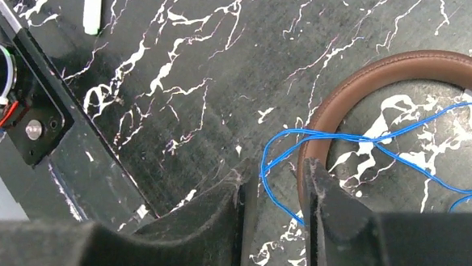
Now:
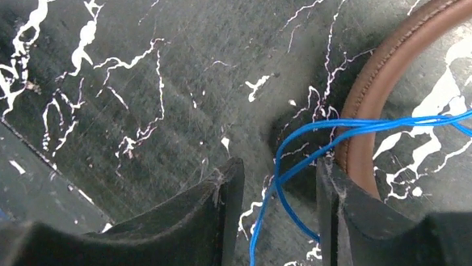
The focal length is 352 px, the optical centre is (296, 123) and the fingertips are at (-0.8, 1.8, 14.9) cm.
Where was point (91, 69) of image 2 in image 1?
[161, 93]
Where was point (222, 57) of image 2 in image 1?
[246, 93]
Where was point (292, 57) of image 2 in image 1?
[289, 97]
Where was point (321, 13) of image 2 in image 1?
[309, 73]
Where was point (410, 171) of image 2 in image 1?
[355, 178]
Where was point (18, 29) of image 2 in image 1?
[121, 63]
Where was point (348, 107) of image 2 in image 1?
[311, 125]
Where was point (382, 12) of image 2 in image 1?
[345, 76]
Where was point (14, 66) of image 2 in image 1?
[111, 86]
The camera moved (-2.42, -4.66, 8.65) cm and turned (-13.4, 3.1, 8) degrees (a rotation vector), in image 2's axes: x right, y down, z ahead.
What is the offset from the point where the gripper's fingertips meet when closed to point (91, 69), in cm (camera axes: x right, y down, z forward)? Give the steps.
Match in image 1: (161, 93)
Lens distortion: small
Without the rotation = (161, 93) rotated by (13.4, -3.1, -8) degrees = (123, 28)
Shift in y = 28 - 69 = -41 px
Pixels from centre = 28 - 123 = -95 px
Depth = (focal length * move down - pixels from centre * move ahead) / shift = (352 * (-4.66) - (-95) * 8.65) / (-41) = (-1640.32 - (-821.75)) / (-41) = -818.57 / (-41) = 20.0 cm
Right of the camera ~ -11.8 cm
Down from the camera ~ -3.1 cm
From the fingertips = (right, down, depth) - fingertips = (-11.8, -3.1, 20.0) - (-0.8, 1.8, 14.9) = (-11.0, -4.9, 5.1) cm
Between the fingers? no
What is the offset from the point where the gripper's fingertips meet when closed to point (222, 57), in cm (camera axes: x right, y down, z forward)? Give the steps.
Match in image 1: (246, 93)
Lens distortion: small
Without the rotation = (246, 93) rotated by (13.4, -3.1, -8) degrees = (214, 16)
Shift in y = 16 - 57 = -41 px
Pixels from centre = 16 - 123 = -107 px
Depth = (focal length * move down - pixels from centre * move ahead) / shift = (352 * (-4.66) - (-107) * 8.65) / (-41) = (-1640.32 - (-925.55)) / (-41) = -714.77 / (-41) = 17.4 cm
Right of the camera = (x - centre x) * depth / focal length = (222 - 296) * 17.4 / 352 = -3.7 cm
Down from the camera = (y - centre y) * depth / focal length = (57 - 123) * 17.4 / 352 = -3.3 cm
From the fingertips = (right, down, depth) - fingertips = (-3.7, -3.3, 17.4) - (-0.8, 1.8, 14.9) = (-2.9, -5.1, 2.5) cm
Between the fingers? no
